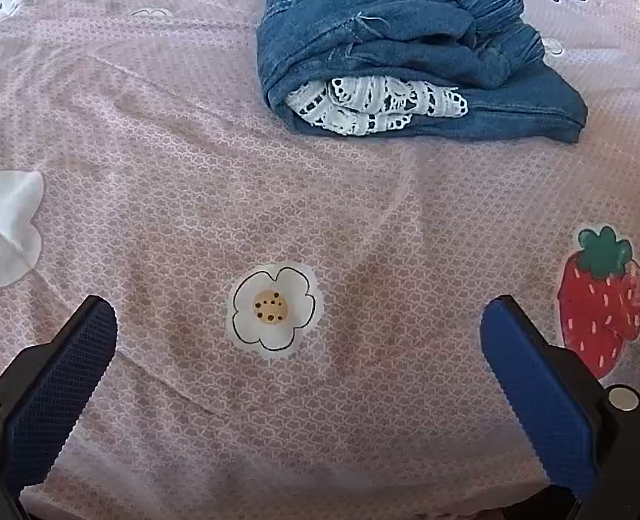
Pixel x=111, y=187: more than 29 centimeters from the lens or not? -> No.
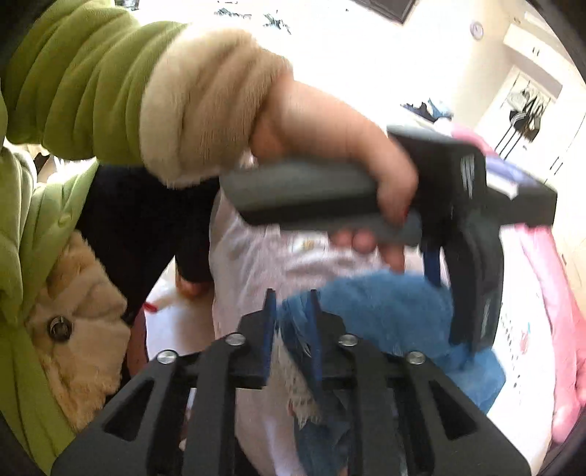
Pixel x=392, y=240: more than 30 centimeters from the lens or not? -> No.
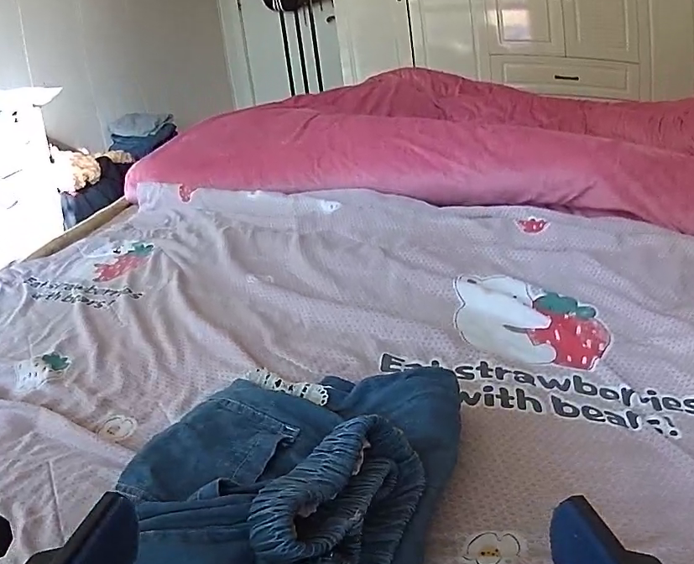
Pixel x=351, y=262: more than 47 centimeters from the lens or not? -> Yes.
